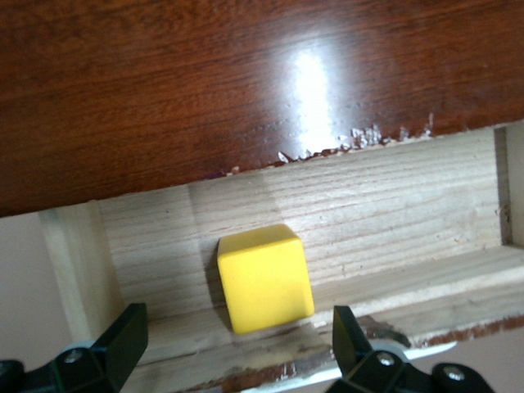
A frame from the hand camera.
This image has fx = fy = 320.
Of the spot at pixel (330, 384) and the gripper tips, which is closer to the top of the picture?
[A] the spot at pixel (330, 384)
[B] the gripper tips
[B] the gripper tips

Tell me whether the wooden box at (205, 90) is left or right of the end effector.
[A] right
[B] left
[B] left

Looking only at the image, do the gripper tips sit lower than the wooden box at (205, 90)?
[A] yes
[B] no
[A] yes

